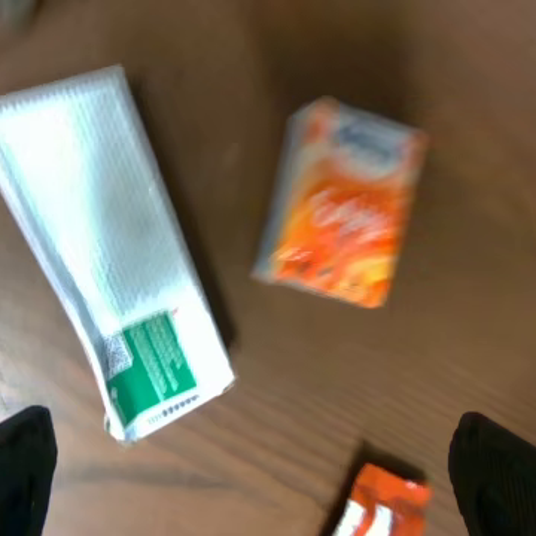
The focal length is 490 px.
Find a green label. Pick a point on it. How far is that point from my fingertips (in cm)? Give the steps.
Where the fingertips would meet: at (243, 439), depth ≈ 9.5 cm
Green label: at (149, 377), depth ≈ 17.6 cm
Ahead = object depth - fingertip depth = 17.6 - 9.5 = 8.1 cm
Right of the fingertips ≈ -3.5 cm
Down from the fingertips ≈ 0.6 cm
Total distance = √(ahead² + right² + down²) = √(8.1² + (-3.5)² + 0.6²) = 8.8 cm
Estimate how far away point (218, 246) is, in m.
0.204
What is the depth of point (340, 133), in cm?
18.3
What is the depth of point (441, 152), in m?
0.228
